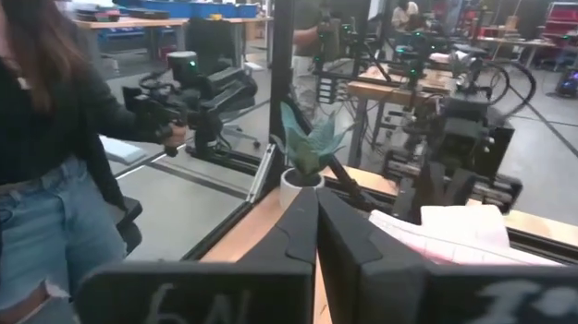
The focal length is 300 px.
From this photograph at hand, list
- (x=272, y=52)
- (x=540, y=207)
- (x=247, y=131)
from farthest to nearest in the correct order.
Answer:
(x=247, y=131), (x=540, y=207), (x=272, y=52)

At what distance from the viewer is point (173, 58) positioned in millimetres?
764

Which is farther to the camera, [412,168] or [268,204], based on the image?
[268,204]

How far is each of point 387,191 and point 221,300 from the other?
79.0 centimetres

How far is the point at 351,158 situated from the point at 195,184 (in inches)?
48.69

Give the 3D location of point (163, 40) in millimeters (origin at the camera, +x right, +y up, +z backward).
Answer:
(-1866, 1812, -4405)

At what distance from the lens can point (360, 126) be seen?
218.2cm

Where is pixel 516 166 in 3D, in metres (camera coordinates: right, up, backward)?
(2.257, -0.045, -2.966)

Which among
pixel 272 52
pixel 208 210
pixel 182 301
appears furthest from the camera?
pixel 208 210

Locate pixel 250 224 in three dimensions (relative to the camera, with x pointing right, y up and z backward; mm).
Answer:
(-83, -134, -645)

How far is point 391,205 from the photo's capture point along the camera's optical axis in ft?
2.305

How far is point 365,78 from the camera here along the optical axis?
6.936ft

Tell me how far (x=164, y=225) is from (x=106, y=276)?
210.6cm

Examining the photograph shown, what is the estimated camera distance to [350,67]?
2.167m

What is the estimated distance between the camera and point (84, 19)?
10.313 feet

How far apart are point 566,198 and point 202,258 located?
312.8 centimetres

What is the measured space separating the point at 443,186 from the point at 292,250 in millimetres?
427

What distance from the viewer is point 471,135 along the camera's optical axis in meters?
0.428

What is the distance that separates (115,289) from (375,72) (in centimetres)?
230.8

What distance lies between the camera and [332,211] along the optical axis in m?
0.088

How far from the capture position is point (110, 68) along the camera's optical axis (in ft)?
12.604

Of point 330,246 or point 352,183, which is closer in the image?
point 330,246
